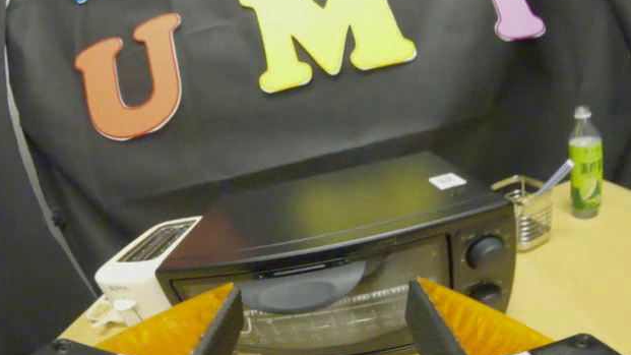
- depth reading for the toaster oven @ x=340, y=252: 25.1 centimetres
- range to the spot at pixel x=163, y=17: 66.3 centimetres
- excess range of the spot at pixel x=191, y=154 relative to the spot at pixel x=180, y=330: 59.8 centimetres
- farther of the white toaster @ x=142, y=268 and the green-labelled bottle @ x=585, y=164: The green-labelled bottle
- the spot at pixel x=579, y=268 camera distance: 32.9 centimetres
- the spot at pixel x=561, y=58 depth estimate: 62.3 centimetres
- the green-labelled bottle @ x=585, y=164 to the toaster oven @ x=340, y=252 straight line: 44.2 centimetres
- distance from camera to the spot at pixel x=407, y=248: 25.1 centimetres
